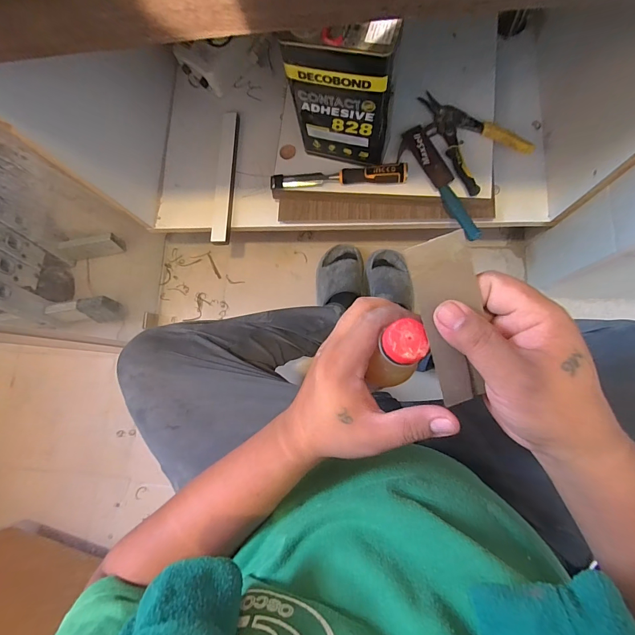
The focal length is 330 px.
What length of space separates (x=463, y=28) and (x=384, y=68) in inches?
16.71

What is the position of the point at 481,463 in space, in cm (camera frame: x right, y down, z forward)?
(20.8, 18.4, 42.3)

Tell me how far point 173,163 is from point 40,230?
426 millimetres

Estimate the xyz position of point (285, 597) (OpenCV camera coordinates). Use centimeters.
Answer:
(-2.1, 18.5, 22.1)

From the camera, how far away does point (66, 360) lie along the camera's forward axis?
2.982ft

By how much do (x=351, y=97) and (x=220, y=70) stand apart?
1.430 ft

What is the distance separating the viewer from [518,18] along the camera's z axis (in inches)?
29.49

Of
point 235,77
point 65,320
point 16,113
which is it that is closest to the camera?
point 16,113

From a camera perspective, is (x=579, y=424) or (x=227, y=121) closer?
(x=579, y=424)

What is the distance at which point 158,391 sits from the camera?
0.46 metres

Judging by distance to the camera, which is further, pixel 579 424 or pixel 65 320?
pixel 65 320

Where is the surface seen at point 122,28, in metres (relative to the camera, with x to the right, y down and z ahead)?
(-0.185, -0.274, 0.317)

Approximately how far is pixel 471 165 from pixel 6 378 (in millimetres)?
1327

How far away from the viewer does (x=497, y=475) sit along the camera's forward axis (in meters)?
0.41

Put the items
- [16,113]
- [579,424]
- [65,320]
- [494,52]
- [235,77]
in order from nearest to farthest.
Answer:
[579,424] < [16,113] < [494,52] < [235,77] < [65,320]

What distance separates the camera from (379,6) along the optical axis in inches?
11.68

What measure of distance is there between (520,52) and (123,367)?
3.322 feet

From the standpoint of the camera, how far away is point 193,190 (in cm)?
77.0

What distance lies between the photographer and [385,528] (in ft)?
0.84

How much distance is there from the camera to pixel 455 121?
0.67 meters

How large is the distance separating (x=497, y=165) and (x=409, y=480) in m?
0.65

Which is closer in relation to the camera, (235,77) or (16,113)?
(16,113)

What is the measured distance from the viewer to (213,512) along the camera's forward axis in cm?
28.6
